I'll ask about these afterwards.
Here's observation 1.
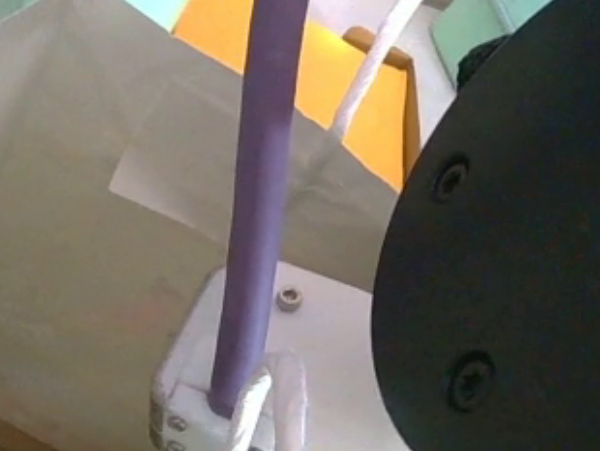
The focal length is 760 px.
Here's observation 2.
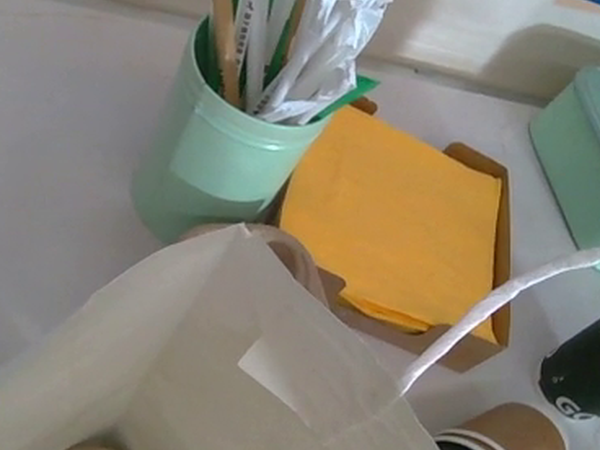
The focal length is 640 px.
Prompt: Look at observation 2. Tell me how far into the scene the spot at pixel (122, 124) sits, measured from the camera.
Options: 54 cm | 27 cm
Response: 54 cm

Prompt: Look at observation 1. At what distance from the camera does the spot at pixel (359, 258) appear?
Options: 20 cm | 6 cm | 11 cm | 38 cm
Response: 20 cm

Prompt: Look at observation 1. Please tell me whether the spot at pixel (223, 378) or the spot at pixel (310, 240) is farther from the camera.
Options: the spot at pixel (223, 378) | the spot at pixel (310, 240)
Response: the spot at pixel (310, 240)

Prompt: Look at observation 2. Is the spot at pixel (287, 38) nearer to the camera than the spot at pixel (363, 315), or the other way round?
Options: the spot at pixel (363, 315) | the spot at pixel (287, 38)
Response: the spot at pixel (287, 38)

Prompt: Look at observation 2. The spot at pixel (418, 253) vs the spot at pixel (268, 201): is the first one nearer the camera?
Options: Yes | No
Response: No

